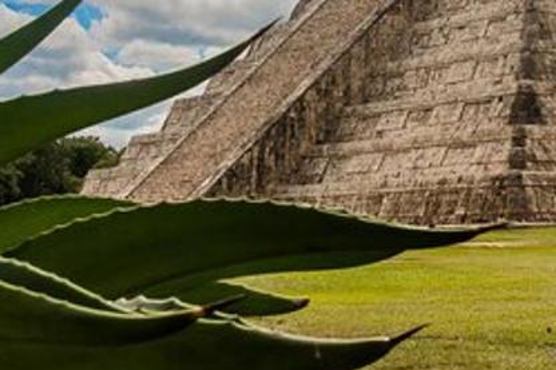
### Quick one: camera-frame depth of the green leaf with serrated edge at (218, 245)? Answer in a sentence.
Seen from the camera, the green leaf with serrated edge at (218, 245) lies at a depth of 101.1 inches.

